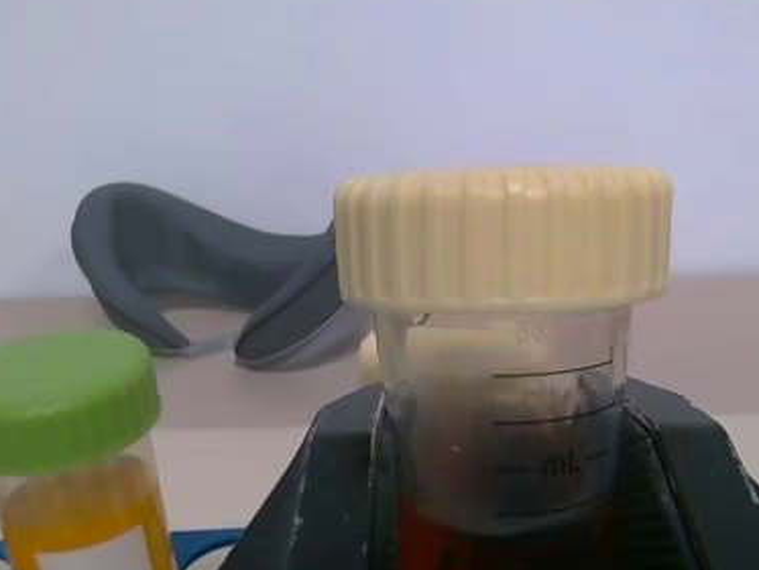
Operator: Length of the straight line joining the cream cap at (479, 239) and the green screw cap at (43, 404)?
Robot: 8.9 centimetres
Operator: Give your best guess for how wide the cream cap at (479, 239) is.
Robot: 1.2 centimetres
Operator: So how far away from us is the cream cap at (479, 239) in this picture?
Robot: 6.9 centimetres
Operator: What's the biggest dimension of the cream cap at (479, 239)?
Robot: 3.1 centimetres
